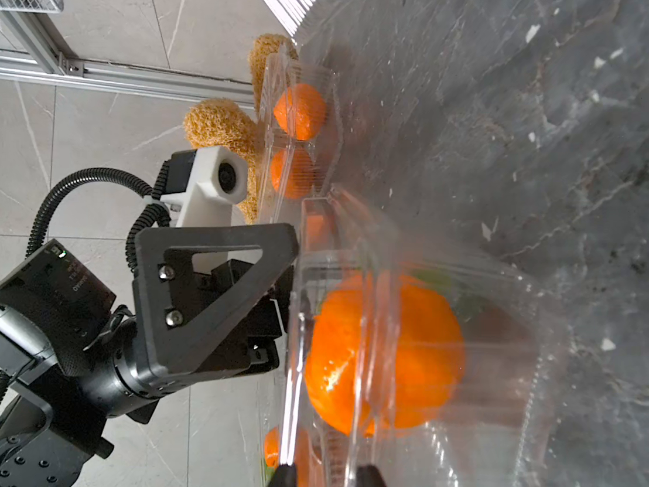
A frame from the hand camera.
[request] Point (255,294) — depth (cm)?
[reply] 17.1 cm
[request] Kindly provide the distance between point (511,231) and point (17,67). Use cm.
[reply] 87.0 cm
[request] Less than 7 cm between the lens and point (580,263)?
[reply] No
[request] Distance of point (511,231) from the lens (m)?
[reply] 0.163 m
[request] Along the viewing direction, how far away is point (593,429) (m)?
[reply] 0.123 m
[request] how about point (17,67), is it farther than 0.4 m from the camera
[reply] Yes
